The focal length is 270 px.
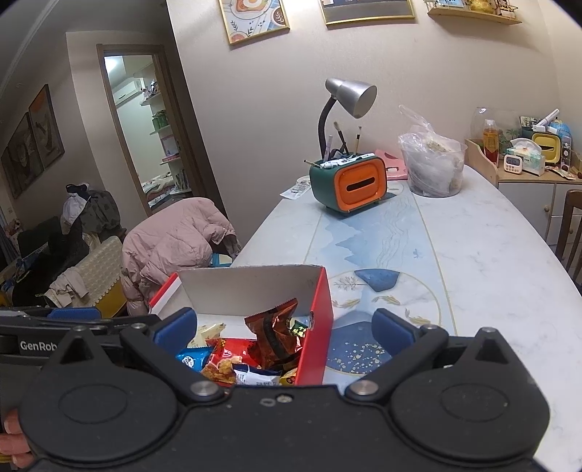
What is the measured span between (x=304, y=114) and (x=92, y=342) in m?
1.22

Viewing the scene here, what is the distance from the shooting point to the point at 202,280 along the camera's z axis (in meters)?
0.47

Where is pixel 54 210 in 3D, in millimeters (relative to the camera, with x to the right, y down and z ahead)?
(-2375, -375, 2005)

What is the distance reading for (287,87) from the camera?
105.2cm

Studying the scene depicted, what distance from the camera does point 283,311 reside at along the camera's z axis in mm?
365

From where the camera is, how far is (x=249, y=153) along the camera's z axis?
1275mm

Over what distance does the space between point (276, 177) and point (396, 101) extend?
676 millimetres

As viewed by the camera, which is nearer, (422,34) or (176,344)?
(176,344)

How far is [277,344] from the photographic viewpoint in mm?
336

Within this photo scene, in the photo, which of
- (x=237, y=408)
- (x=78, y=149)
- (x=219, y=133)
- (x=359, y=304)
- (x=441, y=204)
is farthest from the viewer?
(x=78, y=149)

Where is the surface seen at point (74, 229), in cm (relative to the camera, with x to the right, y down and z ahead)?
(-158.4, -13.1, 156.7)

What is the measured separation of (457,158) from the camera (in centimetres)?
67.3

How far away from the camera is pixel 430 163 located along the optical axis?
27.47 inches

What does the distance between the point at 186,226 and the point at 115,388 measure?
3.799 feet

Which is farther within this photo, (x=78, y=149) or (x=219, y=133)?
(x=78, y=149)

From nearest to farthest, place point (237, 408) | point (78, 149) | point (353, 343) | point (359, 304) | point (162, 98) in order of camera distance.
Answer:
point (237, 408)
point (353, 343)
point (359, 304)
point (78, 149)
point (162, 98)

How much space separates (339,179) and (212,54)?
961mm

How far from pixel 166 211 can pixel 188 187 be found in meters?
2.10

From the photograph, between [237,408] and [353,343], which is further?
[353,343]

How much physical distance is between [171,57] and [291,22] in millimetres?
2096

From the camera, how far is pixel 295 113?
1108 millimetres

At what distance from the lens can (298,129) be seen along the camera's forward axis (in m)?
1.15

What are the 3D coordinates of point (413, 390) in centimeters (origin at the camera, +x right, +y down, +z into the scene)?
(3.0, 3.4, 5.2)
